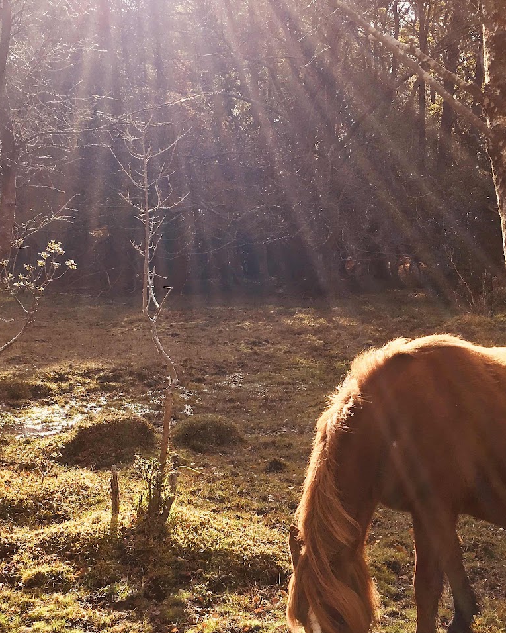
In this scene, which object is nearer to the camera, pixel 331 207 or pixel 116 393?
pixel 116 393

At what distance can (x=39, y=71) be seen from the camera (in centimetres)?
800

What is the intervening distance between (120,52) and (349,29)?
9989 mm

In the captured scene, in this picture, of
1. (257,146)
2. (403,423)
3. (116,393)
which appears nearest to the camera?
(403,423)

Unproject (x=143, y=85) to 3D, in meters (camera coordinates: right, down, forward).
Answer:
(-4.27, -8.97, 24.23)

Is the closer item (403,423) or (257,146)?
(403,423)

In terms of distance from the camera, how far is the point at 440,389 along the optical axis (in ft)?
13.8

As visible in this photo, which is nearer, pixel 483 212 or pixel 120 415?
pixel 120 415

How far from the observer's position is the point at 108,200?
2518cm

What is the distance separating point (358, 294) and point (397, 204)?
146 inches

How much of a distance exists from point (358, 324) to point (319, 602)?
616 inches

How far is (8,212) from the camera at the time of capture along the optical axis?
741cm

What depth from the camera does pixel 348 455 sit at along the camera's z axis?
12.5 feet

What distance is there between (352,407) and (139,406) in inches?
326

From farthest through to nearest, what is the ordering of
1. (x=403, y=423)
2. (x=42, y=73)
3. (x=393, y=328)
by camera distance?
1. (x=393, y=328)
2. (x=42, y=73)
3. (x=403, y=423)

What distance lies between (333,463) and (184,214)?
2243 cm

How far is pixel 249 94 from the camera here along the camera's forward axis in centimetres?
2531

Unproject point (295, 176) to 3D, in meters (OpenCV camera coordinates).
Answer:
(1.75, -5.54, 24.25)

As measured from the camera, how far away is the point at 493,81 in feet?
7.91

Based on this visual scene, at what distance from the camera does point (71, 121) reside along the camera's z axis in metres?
10.1

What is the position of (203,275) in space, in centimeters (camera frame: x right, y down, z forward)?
(-213, -173, 2594)

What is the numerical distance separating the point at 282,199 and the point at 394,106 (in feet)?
19.0

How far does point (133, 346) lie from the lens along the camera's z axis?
54.2 feet
